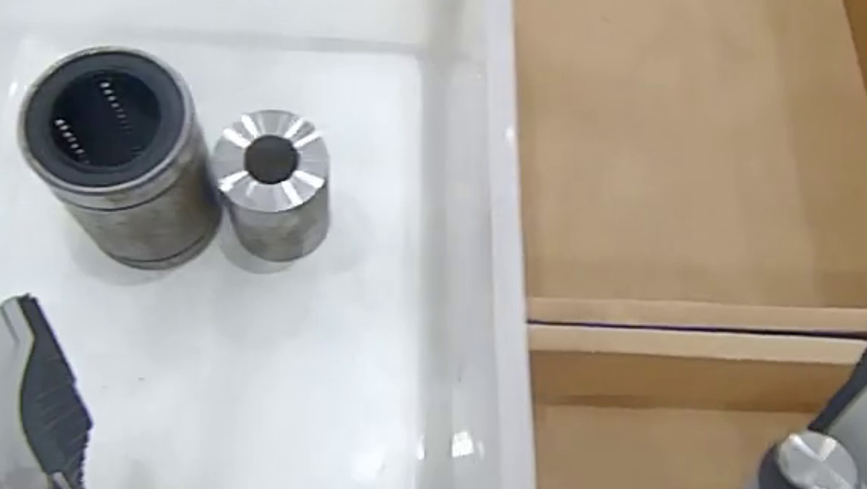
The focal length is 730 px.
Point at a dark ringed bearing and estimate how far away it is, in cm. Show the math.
Pixel: (116, 177)
Edges: (65, 209), (194, 105)
Size in the image = sqrt((194 - 65)^2 + (209 - 105)^2) = 166 px
True size: about 4.9 cm
Distance from the camera = focal length * true size / size in the image = 730 * 4.9 / 166 = 21.5 cm
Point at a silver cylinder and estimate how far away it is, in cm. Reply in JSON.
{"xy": [273, 189], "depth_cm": 24.1}
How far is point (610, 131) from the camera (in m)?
0.321
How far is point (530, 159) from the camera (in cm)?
31.1
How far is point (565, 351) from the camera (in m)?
0.216
